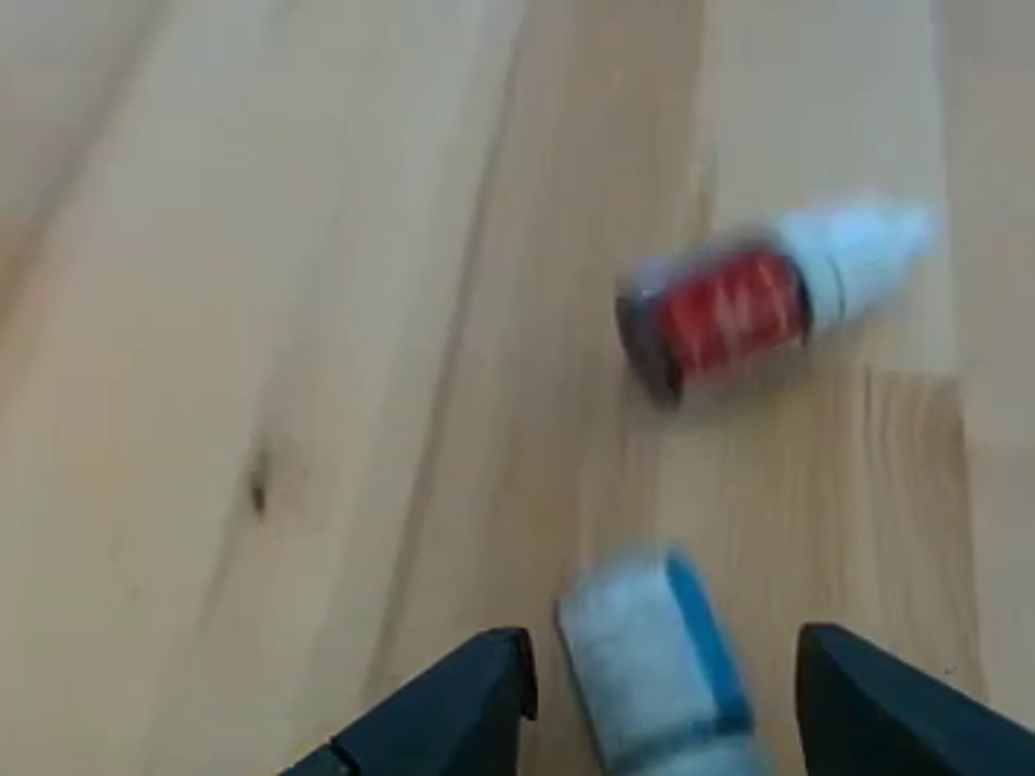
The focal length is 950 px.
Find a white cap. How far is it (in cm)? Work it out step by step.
Pixel: (853, 242)
Endpoints: (845, 205), (884, 299)
Span in the image = √((884 − 845)² + (299 − 205)²) = 102 px
Actual span ≈ 1.5 cm
Distance = focal length × actual span ÷ span in the image = 950 × 1.5 ÷ 102 = 14.0 cm
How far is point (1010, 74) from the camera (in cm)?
17.1
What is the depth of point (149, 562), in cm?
13.4
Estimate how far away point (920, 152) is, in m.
0.163
